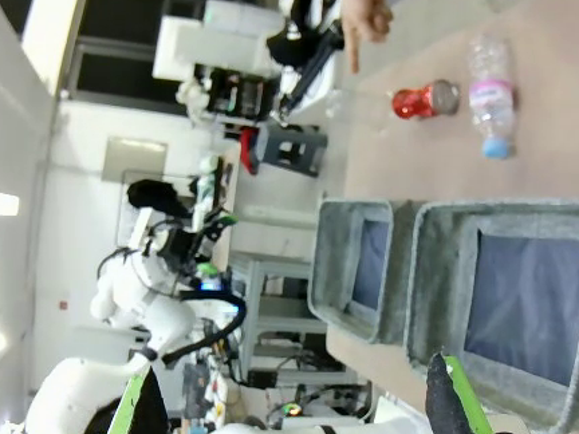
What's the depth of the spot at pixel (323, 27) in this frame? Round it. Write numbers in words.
one hundred sixty-seven centimetres
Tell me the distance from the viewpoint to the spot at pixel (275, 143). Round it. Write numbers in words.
three hundred fifty-four centimetres
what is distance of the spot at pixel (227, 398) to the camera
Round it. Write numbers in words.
two hundred eighteen centimetres
